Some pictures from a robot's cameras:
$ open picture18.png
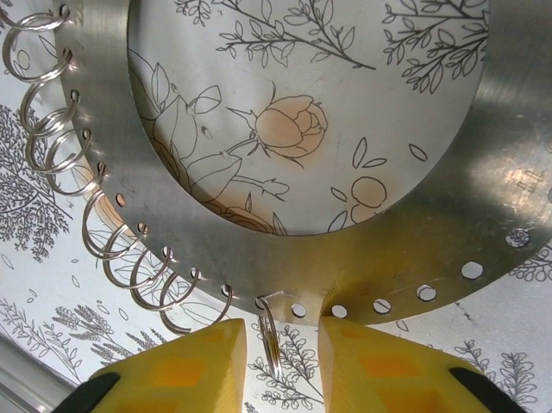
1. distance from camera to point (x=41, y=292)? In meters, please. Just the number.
0.145
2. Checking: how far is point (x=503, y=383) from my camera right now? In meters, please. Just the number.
0.087
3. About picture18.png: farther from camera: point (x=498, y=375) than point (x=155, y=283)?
nope
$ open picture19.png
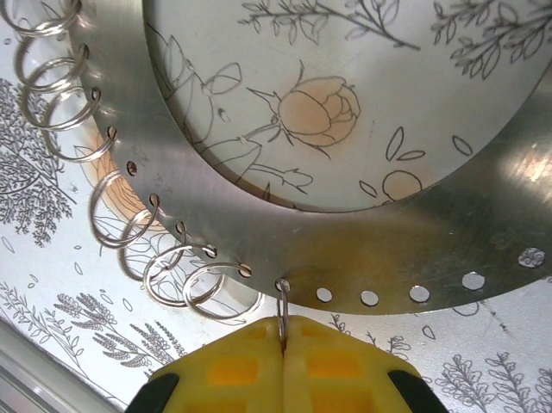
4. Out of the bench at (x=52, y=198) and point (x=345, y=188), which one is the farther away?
bench at (x=52, y=198)
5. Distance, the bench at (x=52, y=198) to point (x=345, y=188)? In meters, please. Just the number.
0.107
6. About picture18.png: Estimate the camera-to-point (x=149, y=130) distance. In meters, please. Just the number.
0.103
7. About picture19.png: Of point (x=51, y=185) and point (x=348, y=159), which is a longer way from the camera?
point (x=51, y=185)
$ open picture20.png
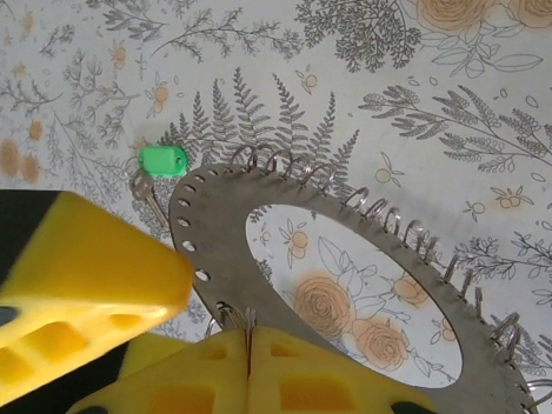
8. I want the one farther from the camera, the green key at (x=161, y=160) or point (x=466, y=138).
green key at (x=161, y=160)
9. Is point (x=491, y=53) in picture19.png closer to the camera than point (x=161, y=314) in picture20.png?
yep
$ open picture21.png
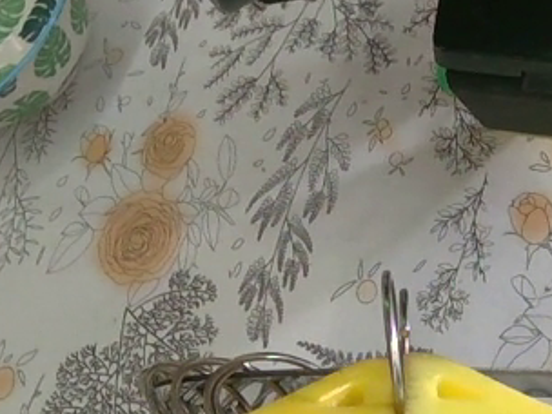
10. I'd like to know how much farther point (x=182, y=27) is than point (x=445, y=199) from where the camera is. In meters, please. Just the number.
0.084
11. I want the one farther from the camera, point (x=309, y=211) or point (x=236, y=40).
point (x=236, y=40)
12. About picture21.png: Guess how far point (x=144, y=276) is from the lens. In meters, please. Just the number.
0.303
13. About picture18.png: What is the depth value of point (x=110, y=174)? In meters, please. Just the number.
0.111
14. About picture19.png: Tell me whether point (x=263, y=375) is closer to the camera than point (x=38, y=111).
yep
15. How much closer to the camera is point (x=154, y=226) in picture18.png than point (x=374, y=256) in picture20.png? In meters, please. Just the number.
0.165
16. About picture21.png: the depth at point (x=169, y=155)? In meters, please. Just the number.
0.319
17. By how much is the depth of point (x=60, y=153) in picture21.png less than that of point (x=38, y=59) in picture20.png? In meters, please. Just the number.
0.072
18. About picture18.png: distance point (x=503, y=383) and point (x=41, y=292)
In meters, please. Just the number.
0.172
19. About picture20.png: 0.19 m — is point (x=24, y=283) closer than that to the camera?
yep
